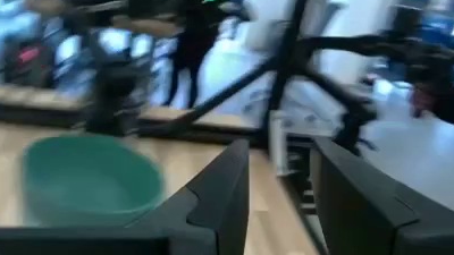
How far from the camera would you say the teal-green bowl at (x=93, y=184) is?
about 0.427m

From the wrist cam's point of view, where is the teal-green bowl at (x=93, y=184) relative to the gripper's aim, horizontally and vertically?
left 0.187m / down 0.192m

